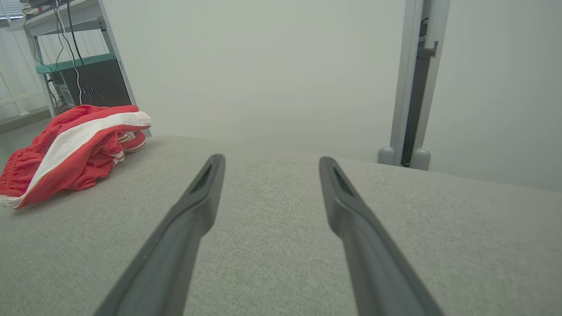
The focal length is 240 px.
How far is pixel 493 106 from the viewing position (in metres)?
0.520

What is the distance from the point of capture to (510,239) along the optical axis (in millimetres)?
216

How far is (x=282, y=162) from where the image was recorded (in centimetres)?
38.5

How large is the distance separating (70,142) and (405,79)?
67.5cm

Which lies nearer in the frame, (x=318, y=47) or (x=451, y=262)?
(x=451, y=262)

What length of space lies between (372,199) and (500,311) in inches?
5.54

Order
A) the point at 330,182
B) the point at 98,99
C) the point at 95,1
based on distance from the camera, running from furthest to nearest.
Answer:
the point at 98,99
the point at 95,1
the point at 330,182

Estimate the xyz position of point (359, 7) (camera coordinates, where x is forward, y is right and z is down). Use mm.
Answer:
(532, 178, -344)

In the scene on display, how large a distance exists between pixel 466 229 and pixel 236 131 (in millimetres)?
729

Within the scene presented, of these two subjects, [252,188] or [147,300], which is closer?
[147,300]

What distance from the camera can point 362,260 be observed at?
67 millimetres

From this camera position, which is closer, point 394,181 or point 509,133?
point 394,181

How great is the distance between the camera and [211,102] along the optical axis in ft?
2.757

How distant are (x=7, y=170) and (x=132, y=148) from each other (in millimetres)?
182

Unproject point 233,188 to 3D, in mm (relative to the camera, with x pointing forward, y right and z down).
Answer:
(320, -64, 40)

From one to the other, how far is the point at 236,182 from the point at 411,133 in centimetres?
51.8

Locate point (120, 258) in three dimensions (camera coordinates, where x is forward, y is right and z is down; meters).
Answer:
(0.232, -0.159, 0.100)

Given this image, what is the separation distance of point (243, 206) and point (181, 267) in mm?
223

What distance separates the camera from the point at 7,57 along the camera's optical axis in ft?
6.800

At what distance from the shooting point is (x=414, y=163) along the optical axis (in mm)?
652

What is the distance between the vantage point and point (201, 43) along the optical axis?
2.446 ft

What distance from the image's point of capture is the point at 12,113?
2.135 meters

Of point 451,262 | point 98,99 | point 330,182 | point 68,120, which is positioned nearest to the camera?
point 330,182
